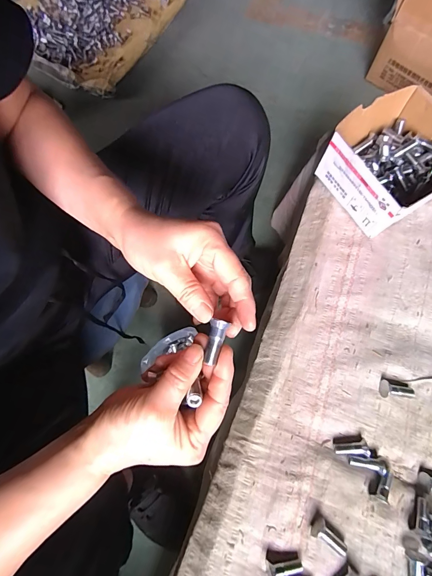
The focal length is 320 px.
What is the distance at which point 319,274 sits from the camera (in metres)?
0.427

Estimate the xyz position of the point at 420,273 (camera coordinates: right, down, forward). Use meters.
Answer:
(0.270, -0.020, 0.429)

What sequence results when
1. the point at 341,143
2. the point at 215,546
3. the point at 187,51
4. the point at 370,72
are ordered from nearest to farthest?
1. the point at 215,546
2. the point at 341,143
3. the point at 370,72
4. the point at 187,51

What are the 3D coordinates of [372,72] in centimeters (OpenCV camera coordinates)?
(44.2, -61.2, 89.7)

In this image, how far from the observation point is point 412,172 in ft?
1.427

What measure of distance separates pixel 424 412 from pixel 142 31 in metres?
1.263

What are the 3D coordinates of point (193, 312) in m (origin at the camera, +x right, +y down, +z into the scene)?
(-0.017, 0.018, 0.245)

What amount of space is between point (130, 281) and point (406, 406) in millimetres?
424

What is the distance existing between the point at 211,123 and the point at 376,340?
333 mm

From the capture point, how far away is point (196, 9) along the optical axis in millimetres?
1040

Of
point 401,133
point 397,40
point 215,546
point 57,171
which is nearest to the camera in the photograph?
point 57,171

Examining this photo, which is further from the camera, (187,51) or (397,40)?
(187,51)

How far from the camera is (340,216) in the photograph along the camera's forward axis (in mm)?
454

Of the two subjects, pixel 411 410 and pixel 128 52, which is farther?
pixel 128 52

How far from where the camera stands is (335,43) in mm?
1014

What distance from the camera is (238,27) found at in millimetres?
1024

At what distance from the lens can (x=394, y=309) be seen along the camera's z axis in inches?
16.50

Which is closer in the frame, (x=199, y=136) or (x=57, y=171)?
(x=57, y=171)

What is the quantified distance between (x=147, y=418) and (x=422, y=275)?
0.396 meters

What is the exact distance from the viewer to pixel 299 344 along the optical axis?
399mm

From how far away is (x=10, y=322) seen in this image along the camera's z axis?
295 mm

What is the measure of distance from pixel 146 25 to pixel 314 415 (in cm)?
124.4

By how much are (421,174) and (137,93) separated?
2.656 feet
